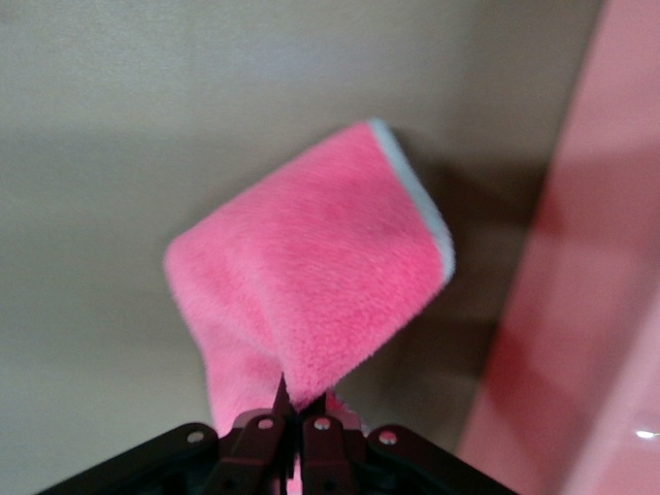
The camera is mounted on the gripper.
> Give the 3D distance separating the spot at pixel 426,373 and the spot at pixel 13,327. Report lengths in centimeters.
25.0
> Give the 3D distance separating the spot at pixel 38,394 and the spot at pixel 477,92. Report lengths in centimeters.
31.5
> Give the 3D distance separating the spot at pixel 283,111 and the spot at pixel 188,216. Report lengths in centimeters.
7.3
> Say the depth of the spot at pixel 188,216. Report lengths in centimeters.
20.7
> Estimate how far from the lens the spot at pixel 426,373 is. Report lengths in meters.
0.228
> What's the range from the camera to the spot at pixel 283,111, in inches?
7.3
